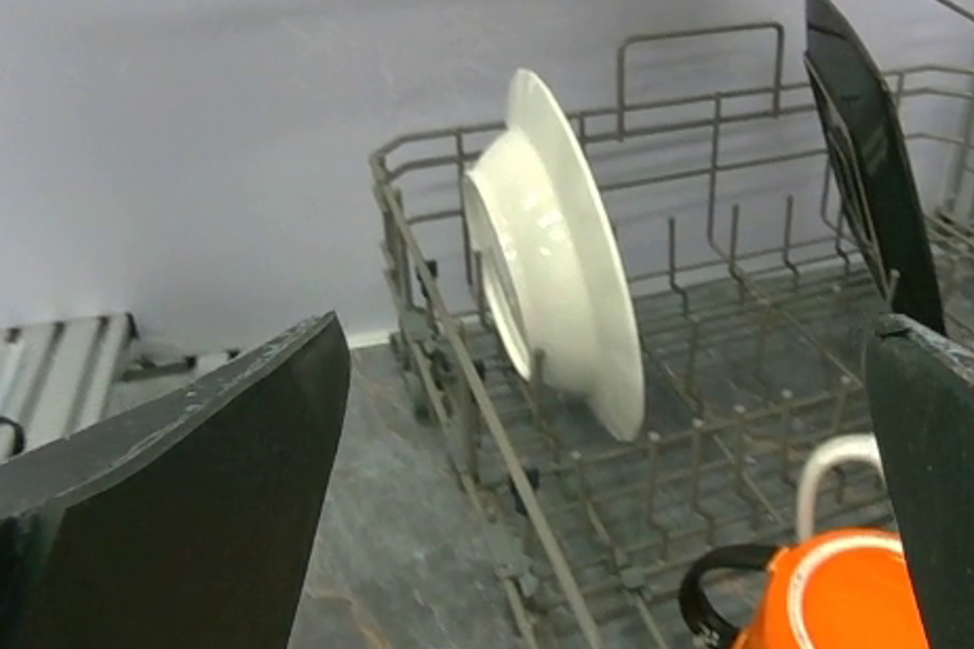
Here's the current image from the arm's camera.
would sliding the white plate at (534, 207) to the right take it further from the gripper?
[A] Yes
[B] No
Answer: B
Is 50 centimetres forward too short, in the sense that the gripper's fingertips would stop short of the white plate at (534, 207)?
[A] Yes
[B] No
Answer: B
